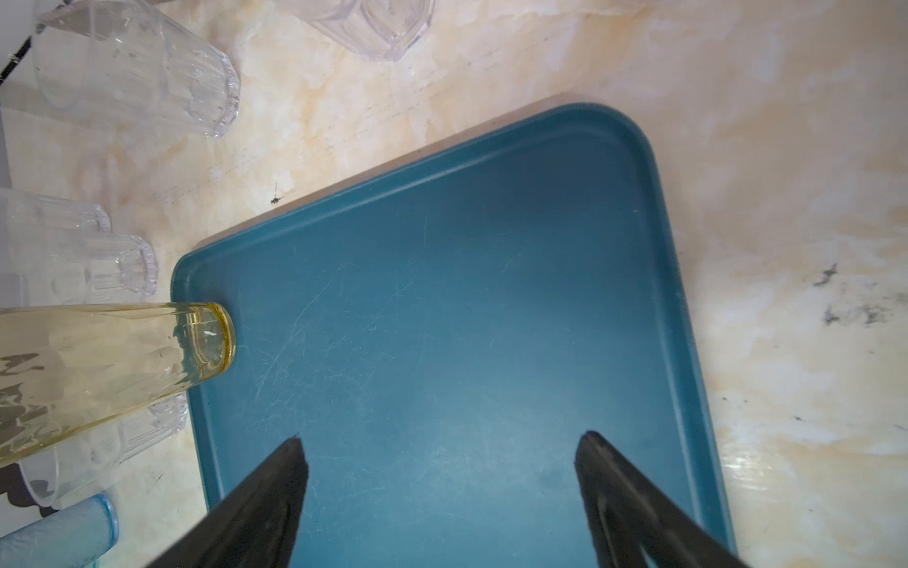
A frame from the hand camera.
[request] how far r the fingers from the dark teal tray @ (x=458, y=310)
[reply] 4.0 inches.
